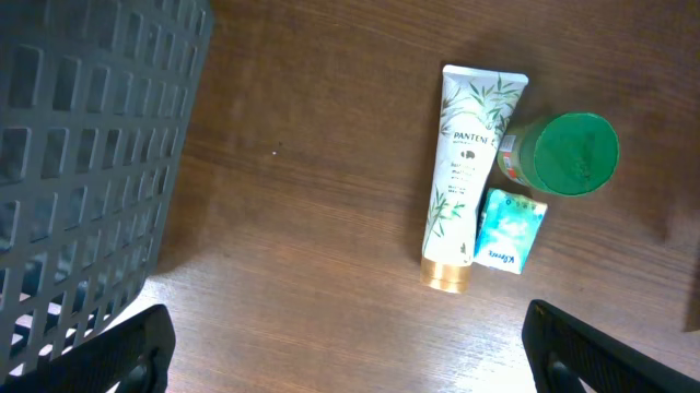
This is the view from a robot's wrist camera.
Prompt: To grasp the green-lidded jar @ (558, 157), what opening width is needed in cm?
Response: The true width of the green-lidded jar @ (558, 157) is 6.0 centimetres.

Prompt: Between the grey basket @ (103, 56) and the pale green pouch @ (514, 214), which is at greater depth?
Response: Of the grey basket @ (103, 56) and the pale green pouch @ (514, 214), the one sitting further away is the pale green pouch.

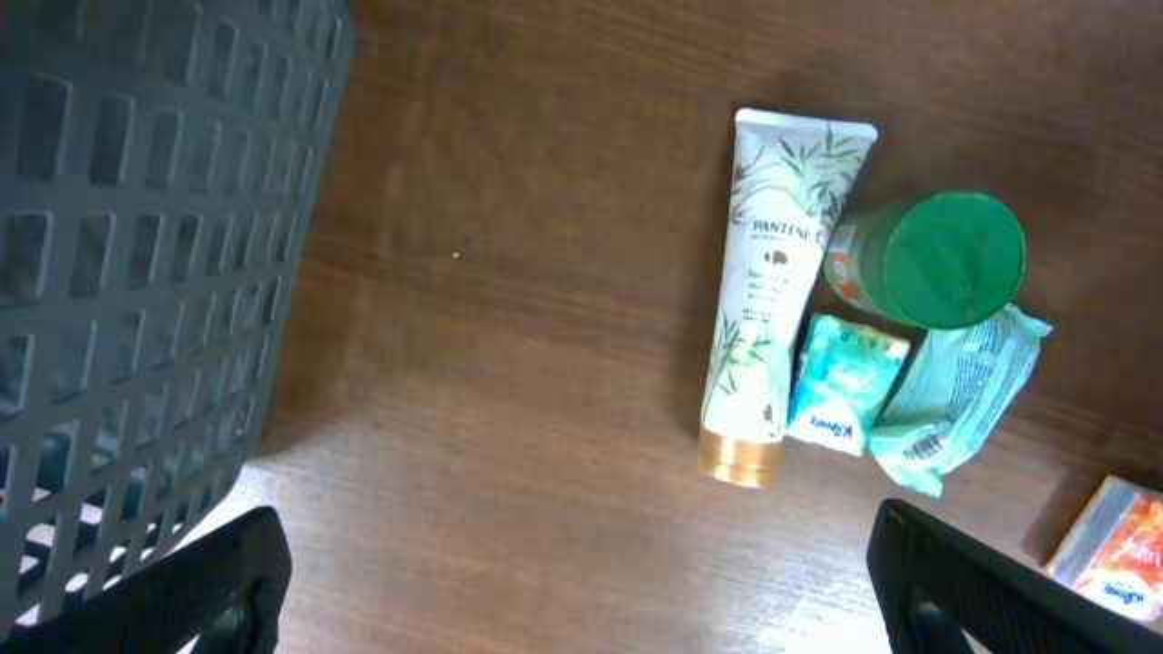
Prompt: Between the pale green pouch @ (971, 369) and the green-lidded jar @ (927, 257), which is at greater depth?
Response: Of the pale green pouch @ (971, 369) and the green-lidded jar @ (927, 257), the one sitting further away is the pale green pouch.

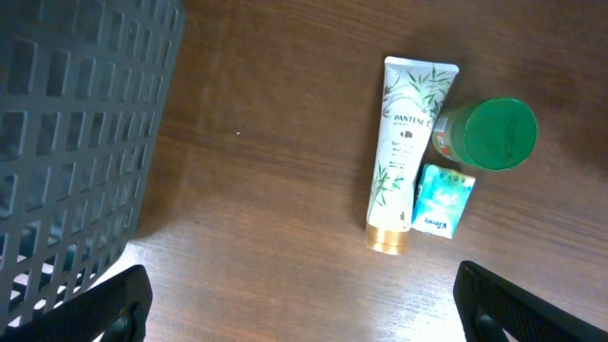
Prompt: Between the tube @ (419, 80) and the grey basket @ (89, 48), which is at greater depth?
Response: Of the tube @ (419, 80) and the grey basket @ (89, 48), the one sitting further away is the tube.

